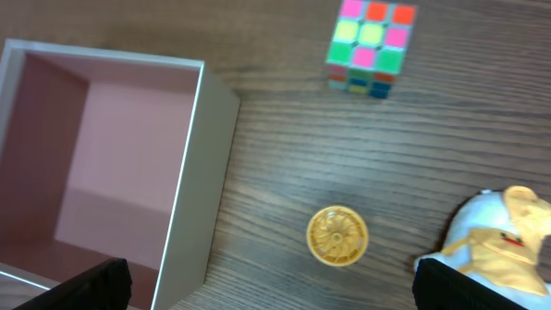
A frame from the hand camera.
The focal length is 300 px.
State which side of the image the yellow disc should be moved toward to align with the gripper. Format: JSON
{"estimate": "left"}

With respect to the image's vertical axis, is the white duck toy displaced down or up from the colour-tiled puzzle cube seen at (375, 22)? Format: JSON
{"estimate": "down"}

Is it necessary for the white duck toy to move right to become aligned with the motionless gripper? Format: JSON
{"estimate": false}

